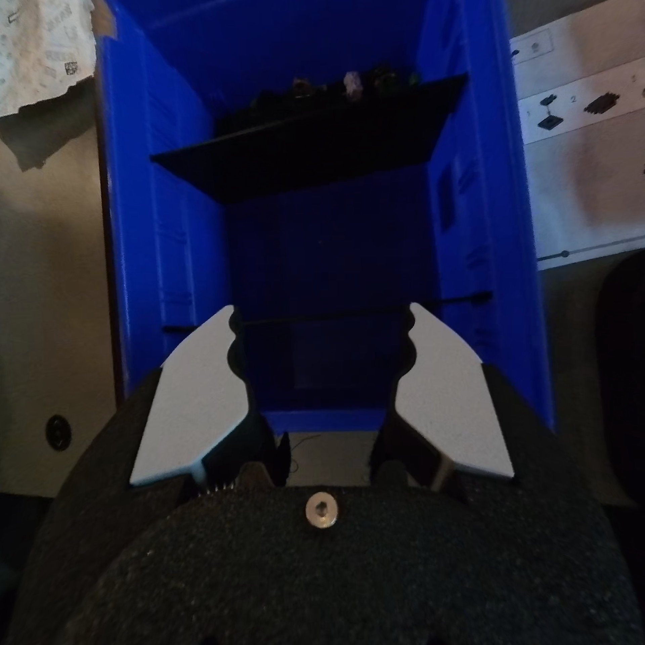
### What's the distance from my viewpoint to the black divider at [314, 153]?
0.193 metres from the camera.

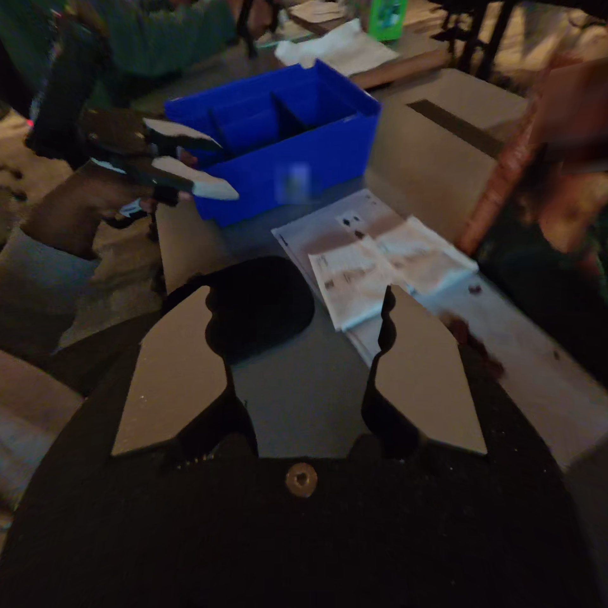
### What's the distance from my viewpoint to the worktop at [296, 395]?
0.262 metres from the camera.

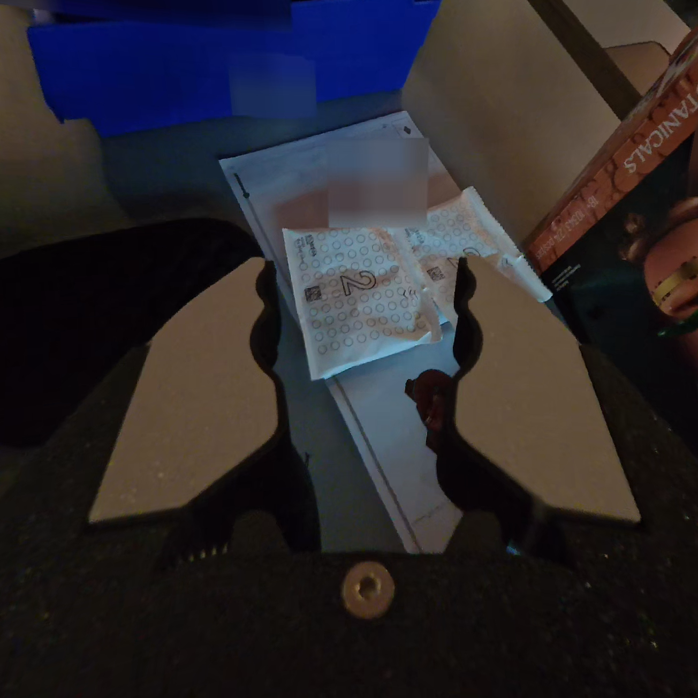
### What's the distance from my viewpoint to the worktop at [514, 91]?
0.398 metres from the camera.

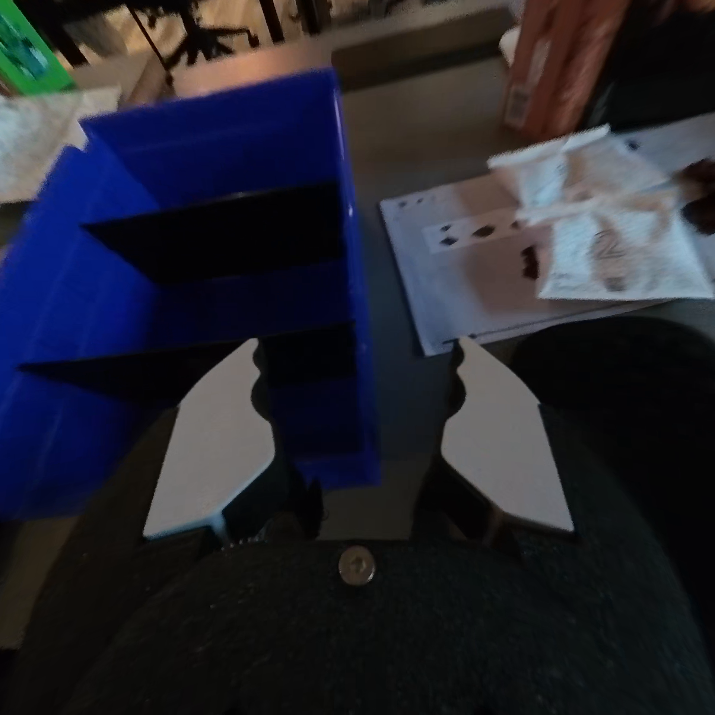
### What's the distance from my viewpoint to pixel [585, 337]?
0.198 metres from the camera.

